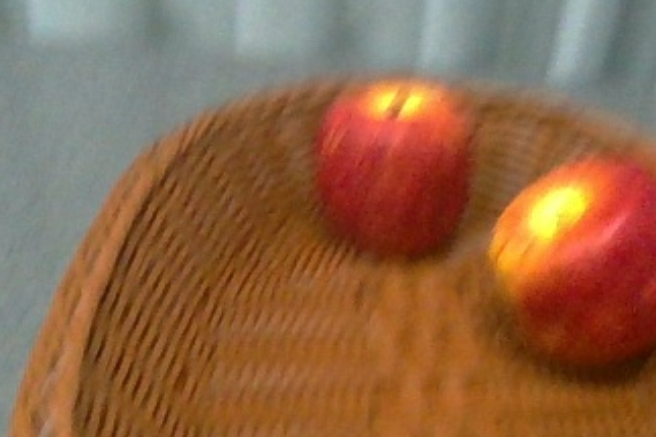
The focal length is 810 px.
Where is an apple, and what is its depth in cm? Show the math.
Location: (592, 246)
Endpoints: (557, 167), (635, 357)
Apparent span = √((635 − 557)² + (357 − 167)²) = 205 px
Physical span ≈ 7.3 cm
Depth = focal length × physical span / apparent span = 810 × 7.3 / 205 = 28.8 cm
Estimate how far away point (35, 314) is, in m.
0.342
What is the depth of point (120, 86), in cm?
54.9
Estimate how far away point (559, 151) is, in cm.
36.7
